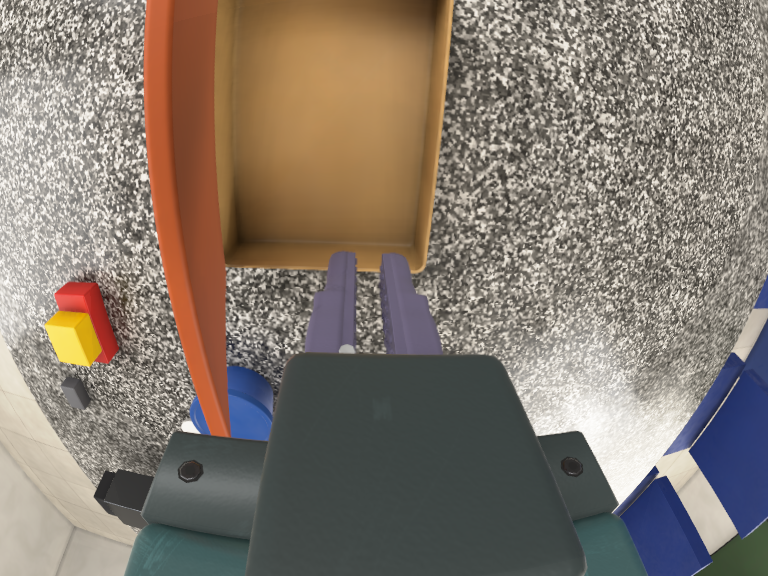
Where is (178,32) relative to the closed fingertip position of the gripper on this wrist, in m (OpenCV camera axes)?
(-0.049, -0.062, -0.093)

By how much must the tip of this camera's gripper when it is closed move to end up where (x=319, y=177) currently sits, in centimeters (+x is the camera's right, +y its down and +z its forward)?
(-4.5, -8.0, 12.0)

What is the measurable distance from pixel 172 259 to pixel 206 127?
0.10 metres

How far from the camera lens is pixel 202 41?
0.13 meters

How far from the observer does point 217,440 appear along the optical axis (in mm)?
58

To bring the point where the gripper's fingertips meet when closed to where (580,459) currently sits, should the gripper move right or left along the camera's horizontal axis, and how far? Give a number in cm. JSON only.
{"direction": "right", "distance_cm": 4.4}

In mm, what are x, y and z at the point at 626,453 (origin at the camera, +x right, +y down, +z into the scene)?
(450, 307, 545)

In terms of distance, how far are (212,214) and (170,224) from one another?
0.11 meters

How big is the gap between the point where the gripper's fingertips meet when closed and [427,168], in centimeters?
13.4

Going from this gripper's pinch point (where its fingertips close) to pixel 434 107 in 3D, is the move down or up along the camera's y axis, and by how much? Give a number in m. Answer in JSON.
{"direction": "up", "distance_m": 0.120}

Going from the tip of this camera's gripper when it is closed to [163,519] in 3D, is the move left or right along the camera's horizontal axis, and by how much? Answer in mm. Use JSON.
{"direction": "left", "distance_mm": 27}

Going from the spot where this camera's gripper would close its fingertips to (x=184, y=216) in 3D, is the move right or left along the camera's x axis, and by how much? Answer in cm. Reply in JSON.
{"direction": "left", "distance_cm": 5.2}

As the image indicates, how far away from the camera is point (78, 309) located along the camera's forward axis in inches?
11.90

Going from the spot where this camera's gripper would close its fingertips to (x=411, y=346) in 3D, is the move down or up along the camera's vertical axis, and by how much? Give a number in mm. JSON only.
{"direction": "down", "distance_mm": 25}

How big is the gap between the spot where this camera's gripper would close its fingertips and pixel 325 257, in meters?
0.13

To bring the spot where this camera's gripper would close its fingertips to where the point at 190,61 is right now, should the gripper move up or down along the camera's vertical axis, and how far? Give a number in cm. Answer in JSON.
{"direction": "up", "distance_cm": 7.0}

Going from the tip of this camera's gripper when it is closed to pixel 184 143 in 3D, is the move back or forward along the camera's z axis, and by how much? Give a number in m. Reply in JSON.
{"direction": "back", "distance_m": 0.069}

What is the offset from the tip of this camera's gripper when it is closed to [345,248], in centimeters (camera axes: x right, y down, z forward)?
(-2.5, -2.5, 14.2)

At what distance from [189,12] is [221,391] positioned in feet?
0.46

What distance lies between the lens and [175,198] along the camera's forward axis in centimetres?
8.9
